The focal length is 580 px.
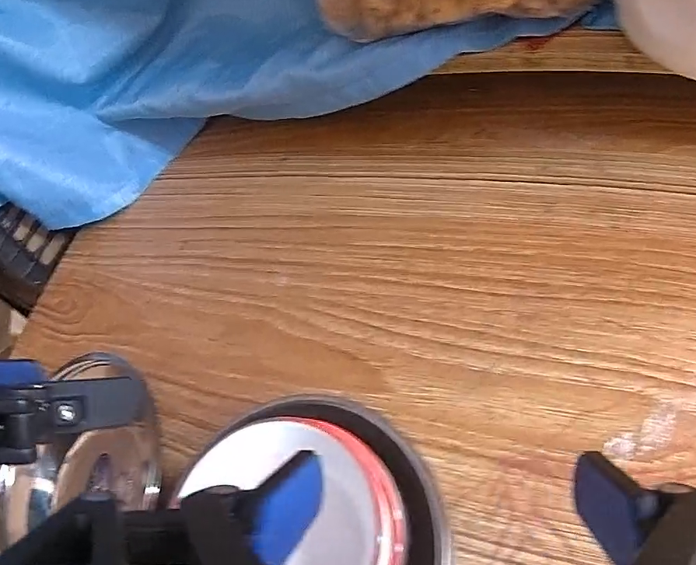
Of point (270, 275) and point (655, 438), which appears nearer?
point (655, 438)

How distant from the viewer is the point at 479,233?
0.968 feet

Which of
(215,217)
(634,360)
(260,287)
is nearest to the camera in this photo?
(634,360)

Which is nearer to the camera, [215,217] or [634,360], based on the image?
[634,360]

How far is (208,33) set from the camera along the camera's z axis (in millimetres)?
415

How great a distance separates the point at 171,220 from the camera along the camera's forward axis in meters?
0.436

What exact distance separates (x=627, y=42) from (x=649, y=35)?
3.7cm

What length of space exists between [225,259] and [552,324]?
0.219 meters

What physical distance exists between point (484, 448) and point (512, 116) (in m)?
0.208

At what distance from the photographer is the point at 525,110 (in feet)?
1.089

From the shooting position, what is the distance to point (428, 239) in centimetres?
30.8

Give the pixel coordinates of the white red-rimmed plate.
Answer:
[322, 524]

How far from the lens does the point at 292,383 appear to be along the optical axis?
0.295 meters

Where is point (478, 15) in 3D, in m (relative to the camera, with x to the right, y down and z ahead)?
(0.061, -0.136, 0.264)

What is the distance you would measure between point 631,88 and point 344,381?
9.51 inches

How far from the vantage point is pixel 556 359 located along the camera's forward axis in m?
0.236

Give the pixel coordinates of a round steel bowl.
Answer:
(420, 483)

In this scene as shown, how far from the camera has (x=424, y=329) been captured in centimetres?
27.6

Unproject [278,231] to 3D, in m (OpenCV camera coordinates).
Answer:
(-0.045, -0.033, 0.368)
